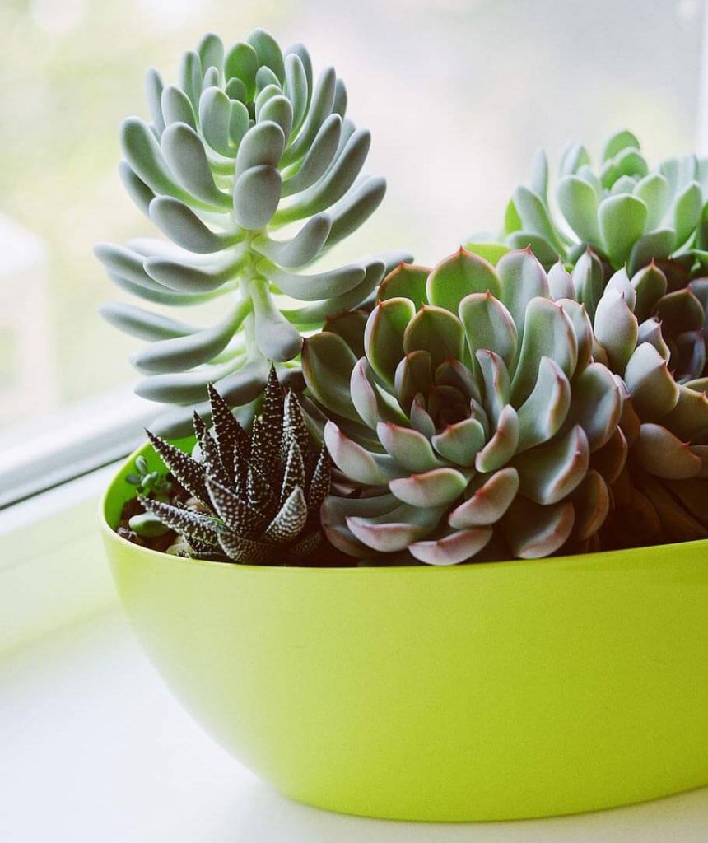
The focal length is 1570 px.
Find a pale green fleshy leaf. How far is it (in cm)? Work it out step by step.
Pixel: (452, 547)
Endpoints: (412, 555), (491, 537)
Apparent size = sqrt((491 - 412)^2 + (555 - 537)^2) = 81 px
Actual size: about 2.2 cm
Depth = focal length * actual size / apparent size = 1570 * 2.2 / 81 = 42.6 cm
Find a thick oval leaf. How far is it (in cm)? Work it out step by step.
Pixel: (190, 346)
Endpoints: (140, 370), (249, 311)
Apparent size = sqrt((249 - 140)^2 + (370 - 311)^2) = 124 px
Actual size: about 3.9 cm
Depth = focal length * actual size / apparent size = 1570 * 3.9 / 124 = 49.4 cm
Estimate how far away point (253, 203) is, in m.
0.474
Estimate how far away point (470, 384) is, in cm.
46.7
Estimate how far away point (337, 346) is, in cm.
49.0
